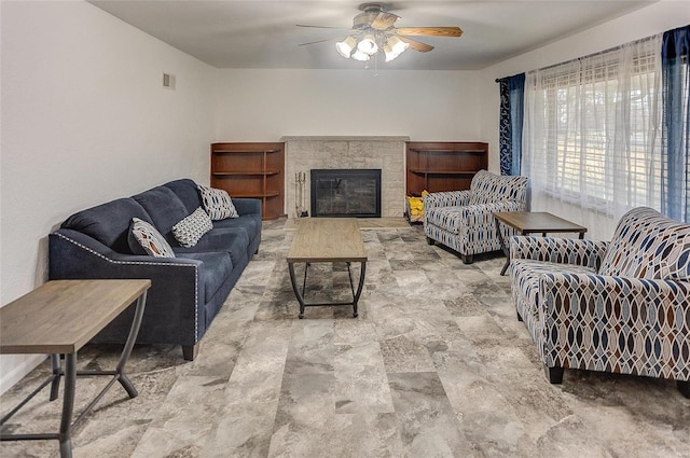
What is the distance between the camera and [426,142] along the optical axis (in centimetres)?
731

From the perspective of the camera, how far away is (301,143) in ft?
23.6

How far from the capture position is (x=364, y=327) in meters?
3.23

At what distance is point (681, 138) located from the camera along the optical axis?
10.3 feet

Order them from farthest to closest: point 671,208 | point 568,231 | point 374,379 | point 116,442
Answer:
point 568,231
point 671,208
point 374,379
point 116,442

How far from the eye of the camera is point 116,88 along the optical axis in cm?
374

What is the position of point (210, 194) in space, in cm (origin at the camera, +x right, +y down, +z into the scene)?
(-151, -39, 498)

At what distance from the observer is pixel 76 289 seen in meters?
2.17

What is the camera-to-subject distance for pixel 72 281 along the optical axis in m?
2.29

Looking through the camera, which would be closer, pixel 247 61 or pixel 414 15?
pixel 414 15

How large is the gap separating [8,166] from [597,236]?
4.64 metres

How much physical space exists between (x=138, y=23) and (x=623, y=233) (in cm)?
426

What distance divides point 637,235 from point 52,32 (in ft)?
12.8

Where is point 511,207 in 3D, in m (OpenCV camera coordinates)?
(1.92, -0.25, 5.11)

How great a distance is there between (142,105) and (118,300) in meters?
2.85

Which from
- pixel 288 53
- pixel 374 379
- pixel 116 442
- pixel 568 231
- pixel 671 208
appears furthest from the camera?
pixel 288 53

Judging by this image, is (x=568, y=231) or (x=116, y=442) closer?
(x=116, y=442)

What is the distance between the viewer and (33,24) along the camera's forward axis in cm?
265

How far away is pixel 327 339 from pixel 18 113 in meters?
2.29

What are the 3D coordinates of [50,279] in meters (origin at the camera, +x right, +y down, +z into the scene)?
(-1.82, 0.31, 2.72)

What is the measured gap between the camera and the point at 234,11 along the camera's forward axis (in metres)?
3.60

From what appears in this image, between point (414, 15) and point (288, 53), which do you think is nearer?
point (414, 15)

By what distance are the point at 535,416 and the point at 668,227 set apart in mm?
1353
